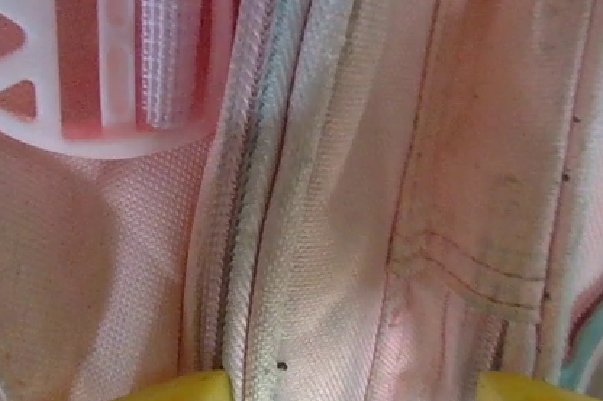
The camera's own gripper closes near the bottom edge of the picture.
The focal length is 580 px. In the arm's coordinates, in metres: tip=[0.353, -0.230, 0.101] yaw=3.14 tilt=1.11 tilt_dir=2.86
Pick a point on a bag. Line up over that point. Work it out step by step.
Bag: at (418, 206)
Spot straight below the gripper: (299, 373)
Gap right in the image ≈ 0.039 m
Gap up in the image ≈ 0.009 m
Image right, in the arm's axes = (cos(yaw), sin(yaw)) = (cos(3.14), sin(3.14)) = (-1.000, 0.002)
Image up, in the arm's axes = (-sin(yaw), cos(yaw)) = (-0.002, -1.000)
Move = gap right · image right + gap up · image up = 0.039 · (-1.000, 0.002) + 0.009 · (-0.002, -1.000) = (-0.039, -0.009) m
Goal = tip + move = (0.353, -0.230) + (-0.039, -0.009) = (0.314, -0.239) m
Distance to move = √((-0.039)² + (-0.009)²) = 0.040 m
Lined up before the move (within 0.02 m)? 0.040 ≥ 0.02, so no
